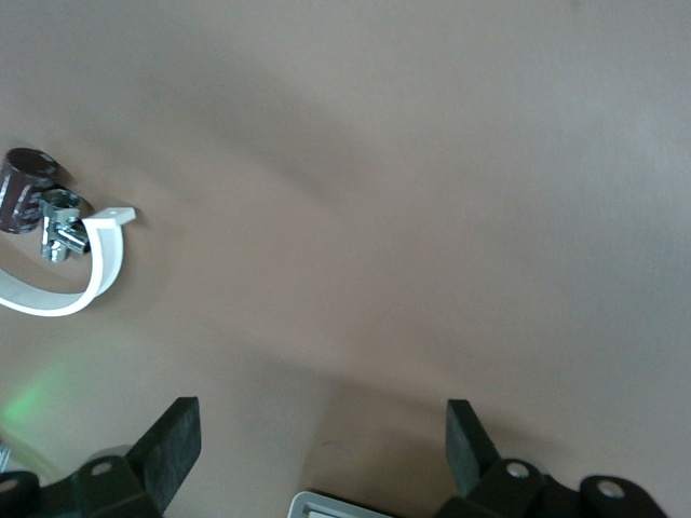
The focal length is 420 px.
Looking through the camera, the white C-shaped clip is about 358 millimeters away.
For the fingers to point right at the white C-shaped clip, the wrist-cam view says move up.
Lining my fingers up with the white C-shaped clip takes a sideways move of 274 millimeters left.
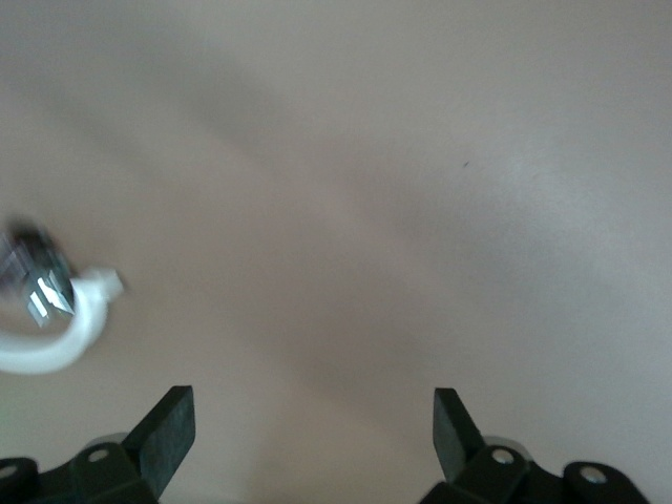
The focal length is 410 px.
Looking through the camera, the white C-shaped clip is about 374 millimeters away.
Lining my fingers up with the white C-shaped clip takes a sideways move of 282 millimeters left.
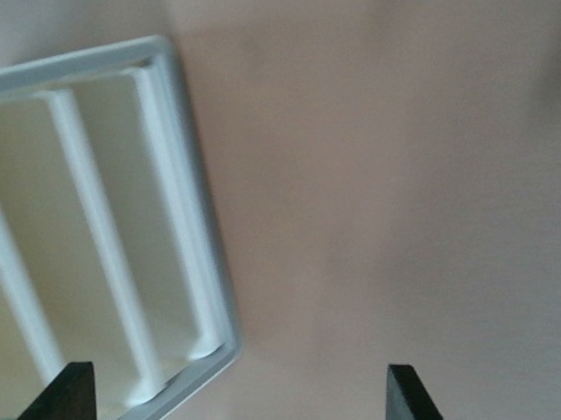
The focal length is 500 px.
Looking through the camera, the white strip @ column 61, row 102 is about 316 millimeters away.
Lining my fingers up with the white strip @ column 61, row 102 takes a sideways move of 125 millimeters left.
